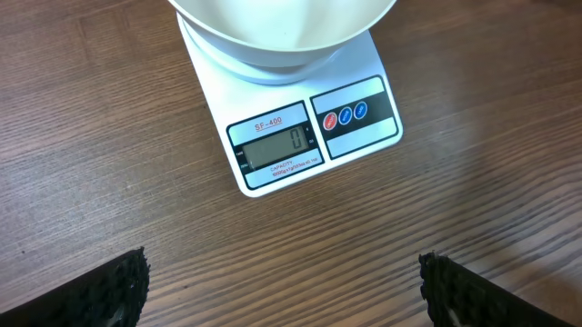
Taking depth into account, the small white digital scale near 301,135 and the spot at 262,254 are 4.2 inches apart.
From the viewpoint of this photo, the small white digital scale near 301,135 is 9.6 inches away.
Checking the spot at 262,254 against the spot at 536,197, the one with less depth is the spot at 262,254.
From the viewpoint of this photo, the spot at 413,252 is 10.7 inches away.
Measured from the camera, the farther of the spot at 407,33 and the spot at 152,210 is the spot at 407,33.
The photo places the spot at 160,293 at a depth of 9.4 inches.
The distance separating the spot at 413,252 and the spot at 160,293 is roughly 8.8 inches.
